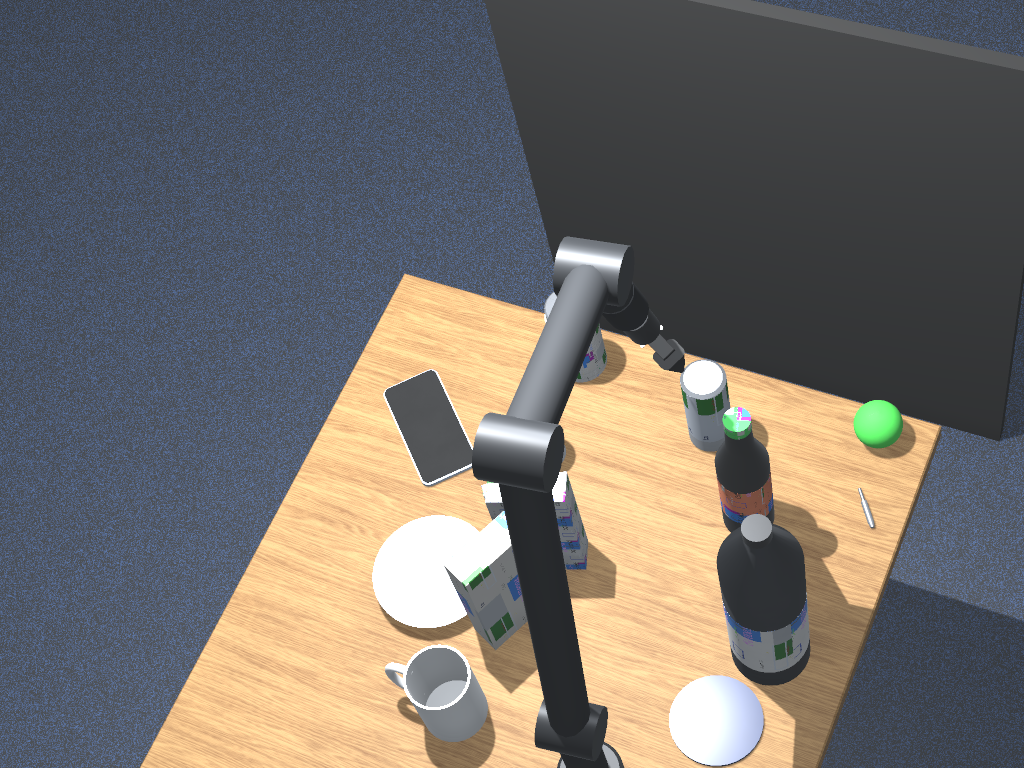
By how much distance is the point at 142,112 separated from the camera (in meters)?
3.421

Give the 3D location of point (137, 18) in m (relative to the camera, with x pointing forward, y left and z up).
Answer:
(3.553, 0.755, 0.737)

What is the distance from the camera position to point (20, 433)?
10.121 ft

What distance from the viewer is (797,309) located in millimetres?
2675

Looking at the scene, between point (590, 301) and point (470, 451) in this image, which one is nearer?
point (590, 301)

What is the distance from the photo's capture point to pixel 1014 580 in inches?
103.94

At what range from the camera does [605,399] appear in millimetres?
2172

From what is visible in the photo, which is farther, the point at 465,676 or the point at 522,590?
the point at 465,676

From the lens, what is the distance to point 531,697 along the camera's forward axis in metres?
1.991

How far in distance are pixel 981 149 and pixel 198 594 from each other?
143.4cm

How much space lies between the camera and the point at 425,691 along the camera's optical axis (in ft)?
6.537

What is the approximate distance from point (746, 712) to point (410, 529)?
0.454 m

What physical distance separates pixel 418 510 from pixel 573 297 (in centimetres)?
65.8

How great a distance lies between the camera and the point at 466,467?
214.8 centimetres

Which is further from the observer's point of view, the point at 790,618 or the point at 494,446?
the point at 790,618

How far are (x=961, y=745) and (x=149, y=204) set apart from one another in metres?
1.754

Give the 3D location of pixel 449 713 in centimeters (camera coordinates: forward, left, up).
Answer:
(190.6, 6.8, -35.6)
